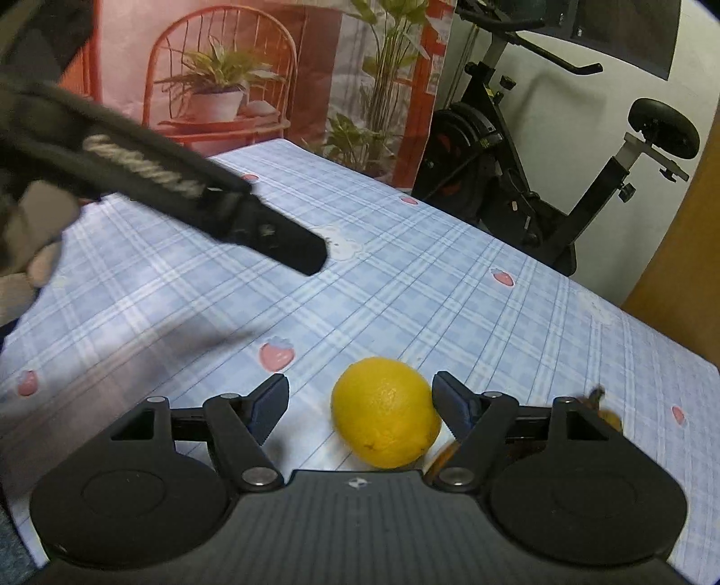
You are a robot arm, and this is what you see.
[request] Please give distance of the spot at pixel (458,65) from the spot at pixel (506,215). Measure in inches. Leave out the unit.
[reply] 32.4
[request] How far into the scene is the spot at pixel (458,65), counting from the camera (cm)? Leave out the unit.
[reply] 122.8
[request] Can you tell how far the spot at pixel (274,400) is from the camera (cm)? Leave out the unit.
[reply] 11.2
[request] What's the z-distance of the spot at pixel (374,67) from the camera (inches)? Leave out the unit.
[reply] 33.7
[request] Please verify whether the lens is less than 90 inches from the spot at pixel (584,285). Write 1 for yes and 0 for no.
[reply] 1
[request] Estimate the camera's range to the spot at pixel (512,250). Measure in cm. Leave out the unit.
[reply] 40.0
